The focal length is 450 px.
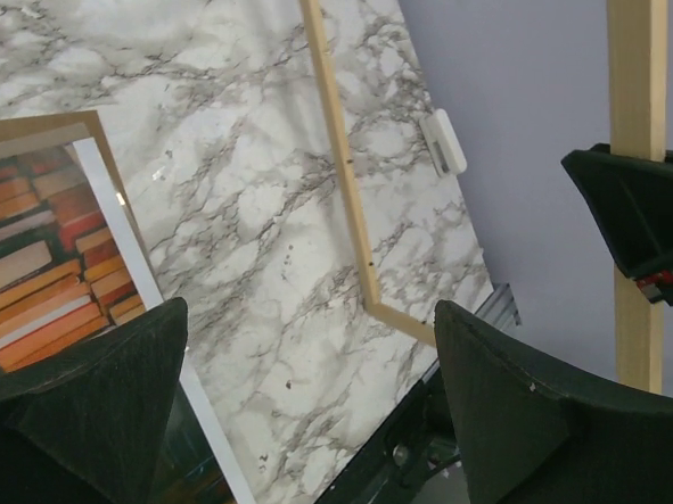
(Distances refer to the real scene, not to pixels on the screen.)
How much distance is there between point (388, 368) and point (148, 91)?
44.5 centimetres

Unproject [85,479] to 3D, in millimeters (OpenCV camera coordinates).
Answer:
(-49, 45, 86)

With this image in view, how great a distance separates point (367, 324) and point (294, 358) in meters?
0.125

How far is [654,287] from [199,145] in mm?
394

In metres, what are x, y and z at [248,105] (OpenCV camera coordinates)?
(-0.097, -0.162, 0.491)

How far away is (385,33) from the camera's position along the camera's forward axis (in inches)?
26.05

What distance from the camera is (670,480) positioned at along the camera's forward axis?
2.06 inches

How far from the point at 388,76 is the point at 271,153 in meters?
0.259

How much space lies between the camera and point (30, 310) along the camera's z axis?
33.8 cm

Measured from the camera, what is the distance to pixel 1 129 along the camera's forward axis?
1.098 ft

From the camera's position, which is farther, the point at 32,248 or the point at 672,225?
the point at 32,248

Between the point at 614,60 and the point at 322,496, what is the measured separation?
0.511m

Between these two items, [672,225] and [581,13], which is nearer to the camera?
[672,225]

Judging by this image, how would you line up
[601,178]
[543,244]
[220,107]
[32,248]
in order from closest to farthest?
1. [601,178]
2. [32,248]
3. [220,107]
4. [543,244]

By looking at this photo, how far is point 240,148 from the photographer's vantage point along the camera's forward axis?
481 millimetres

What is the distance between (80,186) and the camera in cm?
36.6

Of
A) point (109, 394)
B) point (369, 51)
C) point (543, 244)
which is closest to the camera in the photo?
point (109, 394)

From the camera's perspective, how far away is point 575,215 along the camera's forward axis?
2.314ft

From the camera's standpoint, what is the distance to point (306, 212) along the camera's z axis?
0.537m

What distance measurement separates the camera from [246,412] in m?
0.463

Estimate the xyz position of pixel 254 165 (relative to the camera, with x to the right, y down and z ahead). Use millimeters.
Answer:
(-90, -95, 490)

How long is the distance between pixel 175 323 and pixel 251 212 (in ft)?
1.170

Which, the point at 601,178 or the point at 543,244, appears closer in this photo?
the point at 601,178
